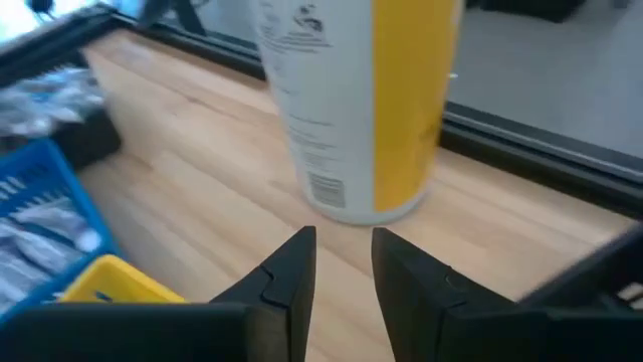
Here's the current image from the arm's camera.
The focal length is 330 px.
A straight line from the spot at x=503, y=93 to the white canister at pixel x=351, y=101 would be 1637 mm long.
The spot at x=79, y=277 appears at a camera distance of 185 mm.
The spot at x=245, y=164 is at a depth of 302 mm.
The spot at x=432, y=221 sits 238 mm from the camera.
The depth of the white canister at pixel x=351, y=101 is 154 mm.
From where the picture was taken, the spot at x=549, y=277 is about 203 mm away.
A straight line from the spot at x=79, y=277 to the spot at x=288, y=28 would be 178 mm long.
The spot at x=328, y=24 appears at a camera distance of 127 mm.
